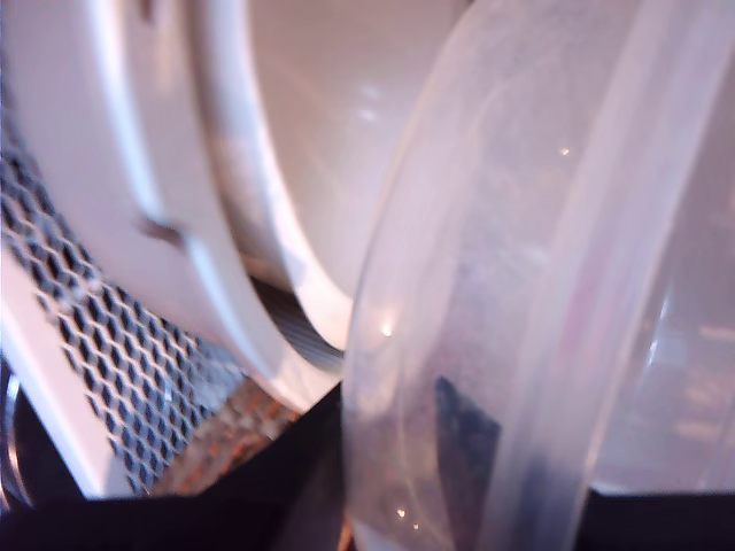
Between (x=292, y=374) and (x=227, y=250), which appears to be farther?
(x=292, y=374)

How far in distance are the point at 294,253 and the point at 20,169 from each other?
4.37 inches

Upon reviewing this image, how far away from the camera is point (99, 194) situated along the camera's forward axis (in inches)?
5.30

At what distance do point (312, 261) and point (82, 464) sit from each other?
5.99 inches

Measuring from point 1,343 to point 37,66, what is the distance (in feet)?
0.374

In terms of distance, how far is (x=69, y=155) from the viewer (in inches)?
5.39

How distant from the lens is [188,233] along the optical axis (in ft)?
0.347

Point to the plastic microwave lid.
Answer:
(517, 287)

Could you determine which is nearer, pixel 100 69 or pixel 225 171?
pixel 100 69

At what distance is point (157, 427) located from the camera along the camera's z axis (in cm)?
26.1

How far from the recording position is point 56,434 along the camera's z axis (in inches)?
8.60

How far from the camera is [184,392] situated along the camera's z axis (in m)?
0.272

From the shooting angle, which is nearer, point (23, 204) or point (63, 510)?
point (63, 510)

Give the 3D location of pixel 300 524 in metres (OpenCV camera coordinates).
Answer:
(-0.013, 0.039, 0.085)

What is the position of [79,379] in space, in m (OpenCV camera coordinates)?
(-0.124, 0.039, 0.216)

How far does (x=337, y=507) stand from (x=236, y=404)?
0.194m

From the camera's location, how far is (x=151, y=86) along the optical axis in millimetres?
94

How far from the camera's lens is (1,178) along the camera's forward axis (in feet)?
0.588
